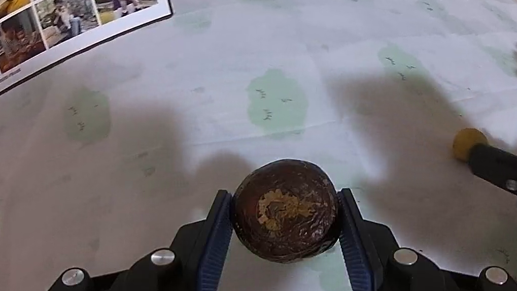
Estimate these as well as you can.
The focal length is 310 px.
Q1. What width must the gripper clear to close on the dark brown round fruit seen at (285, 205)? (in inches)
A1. 1.5 in.

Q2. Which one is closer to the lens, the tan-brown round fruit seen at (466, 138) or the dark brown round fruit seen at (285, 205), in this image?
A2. The dark brown round fruit.

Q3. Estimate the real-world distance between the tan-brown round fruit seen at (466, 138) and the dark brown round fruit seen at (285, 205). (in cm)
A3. 14.6 cm.

